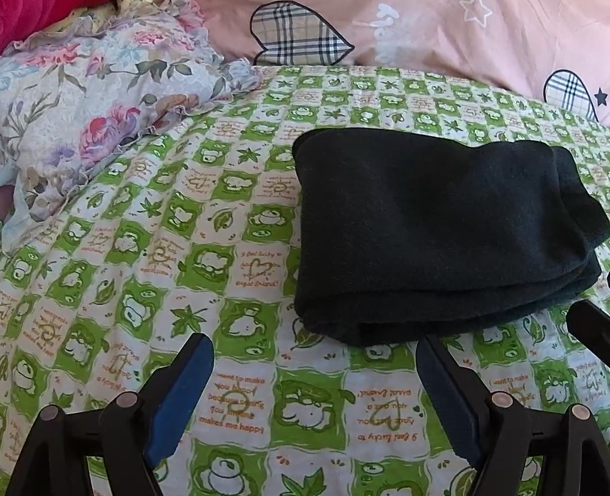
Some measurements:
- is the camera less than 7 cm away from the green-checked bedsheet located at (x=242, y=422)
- No
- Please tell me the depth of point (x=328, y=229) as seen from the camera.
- 15.1 cm
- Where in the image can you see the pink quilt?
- (x=420, y=7)
